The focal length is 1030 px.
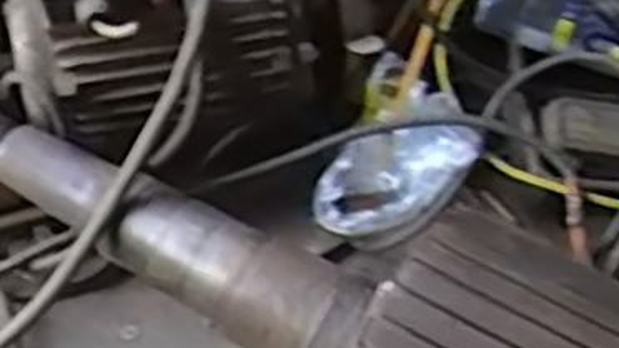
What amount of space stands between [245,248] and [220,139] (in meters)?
0.172

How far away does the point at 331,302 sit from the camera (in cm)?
69.1

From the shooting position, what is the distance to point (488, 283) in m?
0.610

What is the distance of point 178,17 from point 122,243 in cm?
18.1

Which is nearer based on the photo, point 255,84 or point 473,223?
point 473,223

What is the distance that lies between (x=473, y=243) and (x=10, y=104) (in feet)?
1.362

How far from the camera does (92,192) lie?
76.3cm

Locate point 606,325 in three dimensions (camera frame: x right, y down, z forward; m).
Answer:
(0.174, 0.088, 0.601)

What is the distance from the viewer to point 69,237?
85.3cm

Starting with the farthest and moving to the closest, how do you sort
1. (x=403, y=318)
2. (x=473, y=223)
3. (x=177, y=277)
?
(x=177, y=277), (x=473, y=223), (x=403, y=318)

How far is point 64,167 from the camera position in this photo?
77.0cm

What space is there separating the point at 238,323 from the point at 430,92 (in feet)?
0.883

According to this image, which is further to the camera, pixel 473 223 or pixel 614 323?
pixel 473 223

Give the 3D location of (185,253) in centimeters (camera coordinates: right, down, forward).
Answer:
(-8.8, 5.7, 72.9)

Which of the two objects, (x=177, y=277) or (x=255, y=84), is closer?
(x=177, y=277)

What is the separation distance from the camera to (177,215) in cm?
73.8

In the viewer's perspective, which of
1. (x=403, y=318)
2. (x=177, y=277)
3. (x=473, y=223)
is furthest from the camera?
(x=177, y=277)

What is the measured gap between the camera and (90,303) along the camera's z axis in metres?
0.865

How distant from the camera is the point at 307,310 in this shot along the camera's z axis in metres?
0.695

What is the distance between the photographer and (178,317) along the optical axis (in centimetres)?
85.9

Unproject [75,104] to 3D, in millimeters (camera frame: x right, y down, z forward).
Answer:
(-190, -57, 840)

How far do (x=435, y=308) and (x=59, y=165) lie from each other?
0.325m

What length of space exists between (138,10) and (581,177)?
0.378m
